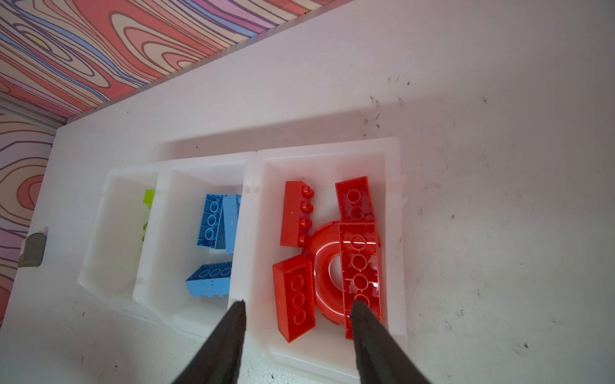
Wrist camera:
From the lens, point (311, 276) is about 0.200 m away.
From where the picture was taken, point (140, 276) is about 0.224 m away.
In this image, the depth of point (462, 285) is roughly 0.183 m.
Looking at point (449, 255) and point (372, 357), the one further back is point (449, 255).
